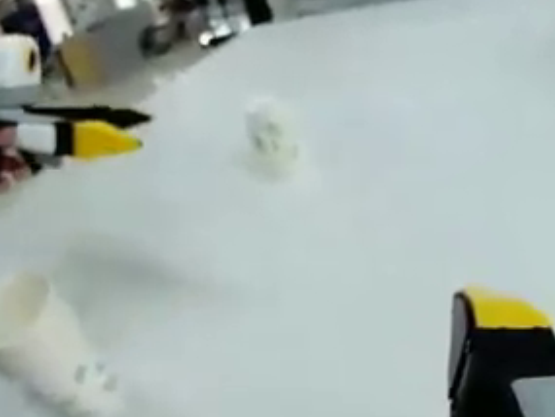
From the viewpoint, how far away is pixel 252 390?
257 mm

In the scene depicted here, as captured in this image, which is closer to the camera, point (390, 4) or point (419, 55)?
point (419, 55)

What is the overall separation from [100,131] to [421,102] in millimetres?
401

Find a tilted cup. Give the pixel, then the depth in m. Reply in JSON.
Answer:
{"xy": [41, 341], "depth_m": 0.200}

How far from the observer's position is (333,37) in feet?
2.840

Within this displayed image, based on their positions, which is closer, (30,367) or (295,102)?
(30,367)

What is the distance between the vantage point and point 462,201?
340mm

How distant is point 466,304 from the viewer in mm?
103

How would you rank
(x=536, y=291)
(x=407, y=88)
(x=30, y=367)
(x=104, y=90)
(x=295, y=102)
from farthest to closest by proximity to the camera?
(x=104, y=90) → (x=295, y=102) → (x=407, y=88) → (x=536, y=291) → (x=30, y=367)

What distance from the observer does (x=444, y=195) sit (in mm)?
354

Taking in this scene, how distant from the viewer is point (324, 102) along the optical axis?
0.596 metres

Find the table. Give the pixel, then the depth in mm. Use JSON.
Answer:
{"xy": [382, 225], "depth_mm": 352}

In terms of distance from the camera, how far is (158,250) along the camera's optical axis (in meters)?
0.415

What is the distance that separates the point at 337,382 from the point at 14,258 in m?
0.440

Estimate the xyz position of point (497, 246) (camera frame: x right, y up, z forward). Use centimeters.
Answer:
(16.9, -3.7, 28.7)

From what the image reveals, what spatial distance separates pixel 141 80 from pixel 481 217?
179.78 inches

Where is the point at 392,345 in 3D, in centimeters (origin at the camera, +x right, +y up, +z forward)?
(7.7, -9.2, 25.6)

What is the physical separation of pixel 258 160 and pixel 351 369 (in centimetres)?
31.7

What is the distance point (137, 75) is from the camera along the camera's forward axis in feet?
14.959
